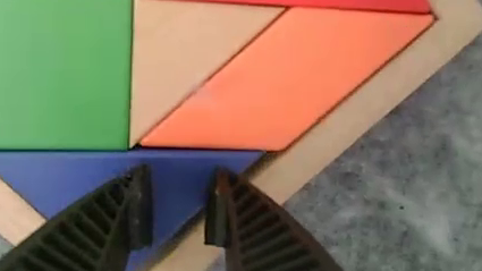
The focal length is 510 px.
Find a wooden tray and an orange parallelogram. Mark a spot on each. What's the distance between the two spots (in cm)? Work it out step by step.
Wooden tray: pixel (346, 113), depth ≈ 12.2 cm
Orange parallelogram: pixel (289, 78), depth ≈ 11.8 cm
Gap in the image plane ≈ 1.6 cm
Depth gap = 12.2 − 11.8 = 0.4 cm
Straight-line distance = √(gap in the image plane² + depth gap²) = √(1.6² + 0.4²) = 1.6 cm
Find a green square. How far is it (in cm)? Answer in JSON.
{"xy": [45, 68], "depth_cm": 11.2}
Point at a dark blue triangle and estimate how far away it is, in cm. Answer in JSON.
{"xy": [57, 172], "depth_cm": 11.8}
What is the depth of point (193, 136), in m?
0.119
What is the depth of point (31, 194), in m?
0.119
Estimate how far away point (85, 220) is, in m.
0.103
